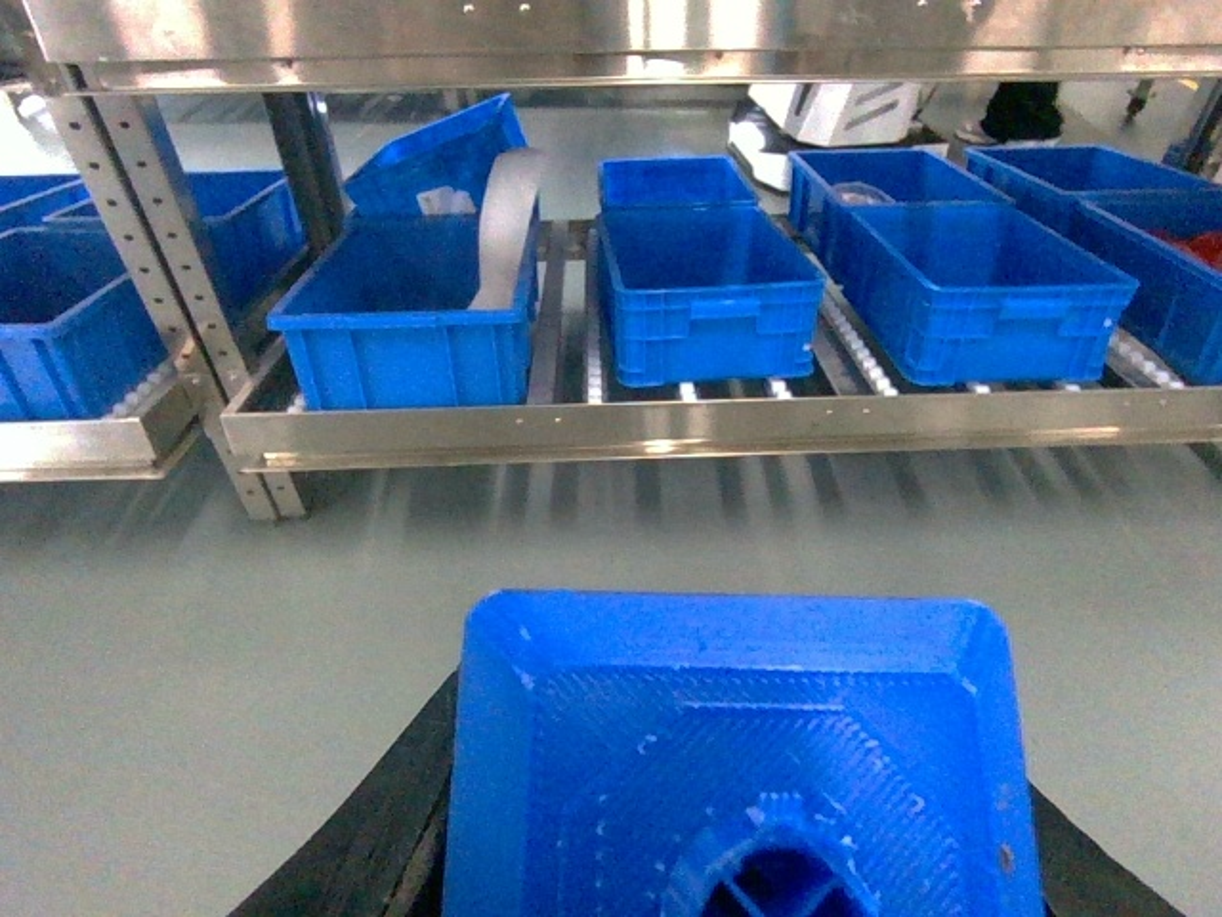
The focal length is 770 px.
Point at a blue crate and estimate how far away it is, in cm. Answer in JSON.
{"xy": [673, 755], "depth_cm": 6.2}
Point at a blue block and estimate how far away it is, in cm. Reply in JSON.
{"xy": [923, 291], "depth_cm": 116.2}
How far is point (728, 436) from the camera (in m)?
1.182
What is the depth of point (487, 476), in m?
1.566
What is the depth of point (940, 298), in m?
1.133
